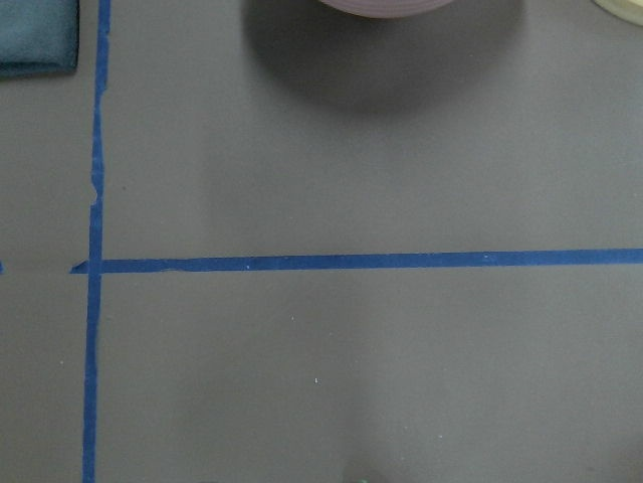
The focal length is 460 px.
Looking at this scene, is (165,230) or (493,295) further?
(165,230)

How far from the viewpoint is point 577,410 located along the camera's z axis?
11.99 inches

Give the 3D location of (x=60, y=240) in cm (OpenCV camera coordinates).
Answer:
(-19.1, 0.1, 33.9)

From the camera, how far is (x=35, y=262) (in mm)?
339

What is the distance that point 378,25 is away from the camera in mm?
334

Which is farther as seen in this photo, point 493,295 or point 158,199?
point 158,199

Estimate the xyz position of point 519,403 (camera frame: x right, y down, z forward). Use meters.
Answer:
(0.131, 0.108, 0.307)

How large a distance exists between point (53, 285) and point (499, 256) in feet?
1.040

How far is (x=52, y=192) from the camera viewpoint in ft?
1.123

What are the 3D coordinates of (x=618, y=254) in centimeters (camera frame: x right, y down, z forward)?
(19.8, 0.9, 31.0)

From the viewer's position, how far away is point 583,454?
0.991ft

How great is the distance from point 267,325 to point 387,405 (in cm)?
9.7

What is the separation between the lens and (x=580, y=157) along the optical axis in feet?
1.039

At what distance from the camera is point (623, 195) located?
1.026 feet

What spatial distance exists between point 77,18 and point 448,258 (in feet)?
1.073

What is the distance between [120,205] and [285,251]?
4.97 inches

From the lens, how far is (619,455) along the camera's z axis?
300mm

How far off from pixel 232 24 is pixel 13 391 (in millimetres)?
310

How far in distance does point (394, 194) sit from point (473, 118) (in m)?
0.077

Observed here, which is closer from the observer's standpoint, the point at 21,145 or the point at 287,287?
the point at 287,287

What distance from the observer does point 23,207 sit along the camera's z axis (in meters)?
0.343
